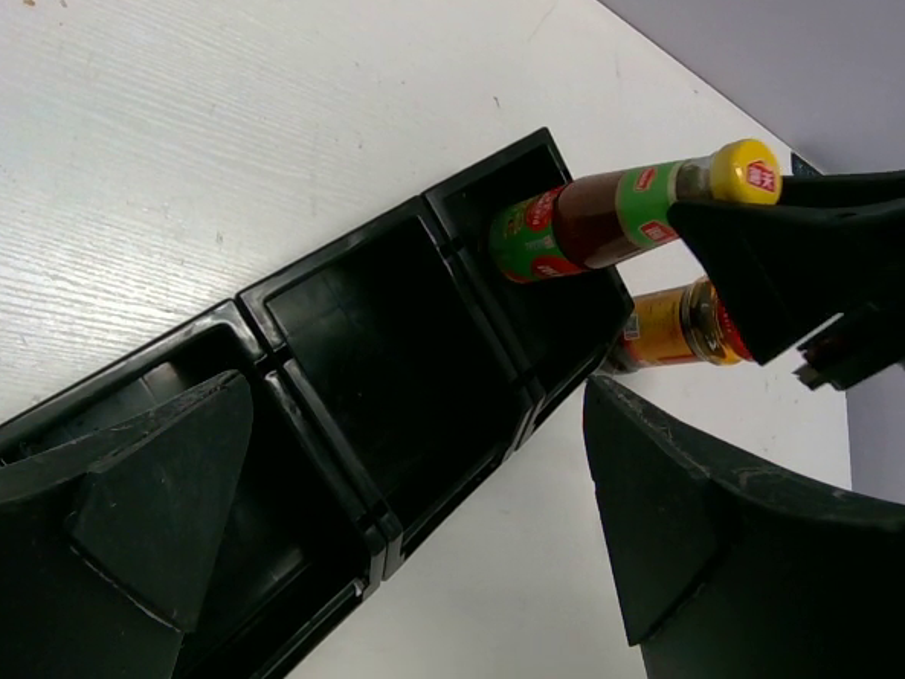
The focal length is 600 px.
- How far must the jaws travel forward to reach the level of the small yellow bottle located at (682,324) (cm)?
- 18.4 centimetres
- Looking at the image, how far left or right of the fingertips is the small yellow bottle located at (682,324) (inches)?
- 7.0 inches right
